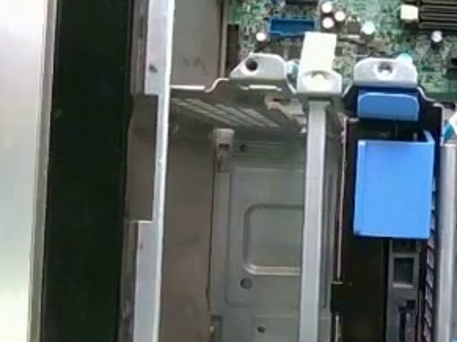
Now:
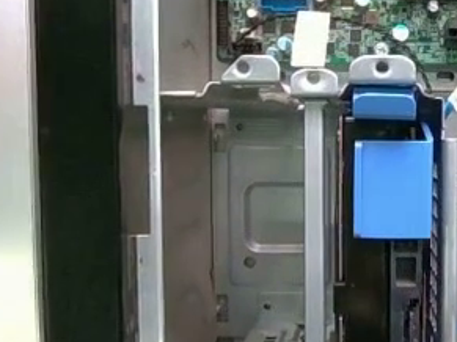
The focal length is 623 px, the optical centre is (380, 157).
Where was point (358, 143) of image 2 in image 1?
[361, 142]
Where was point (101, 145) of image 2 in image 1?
[110, 129]
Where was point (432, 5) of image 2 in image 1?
[436, 35]
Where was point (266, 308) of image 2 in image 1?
[260, 331]
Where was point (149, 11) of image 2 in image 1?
[166, 6]
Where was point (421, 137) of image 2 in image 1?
[423, 139]
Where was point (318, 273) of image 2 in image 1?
[314, 275]
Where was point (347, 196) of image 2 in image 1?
[347, 195]
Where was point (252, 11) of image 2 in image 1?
[261, 35]
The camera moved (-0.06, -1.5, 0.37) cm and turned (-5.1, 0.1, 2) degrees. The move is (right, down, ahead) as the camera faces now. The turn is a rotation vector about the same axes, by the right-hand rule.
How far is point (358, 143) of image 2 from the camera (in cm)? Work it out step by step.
Same point in image 1: (361, 142)
Lens distortion: small
Without the rotation = (361, 142) rotated by (5.1, -0.1, -2) degrees = (358, 87)
Parallax in y = 87 - 143 = -56 px
Pixels from centre = 87 - 157 = -70 px
Depth = (focal length · move down - pixels from centre · move ahead) / parallax = (623 · (-1.5) - (-70) · 0.37) / (-56) = (-934.5 - (-25.9)) / (-56) = -908.6 / (-56) = 16.2 cm
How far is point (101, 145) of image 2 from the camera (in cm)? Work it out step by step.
Same point in image 1: (110, 129)
Lens distortion: small
Without the rotation = (110, 129) rotated by (5.1, -0.1, -2) degrees = (105, 83)
Parallax in y = 83 - 145 = -62 px
Pixels from centre = 83 - 157 = -74 px
Depth = (focal length · move down - pixels from centre · move ahead) / parallax = (623 · (-1.5) - (-74) · 0.37) / (-62) = (-934.5 - (-27.38)) / (-62) = -907.12 / (-62) = 14.6 cm
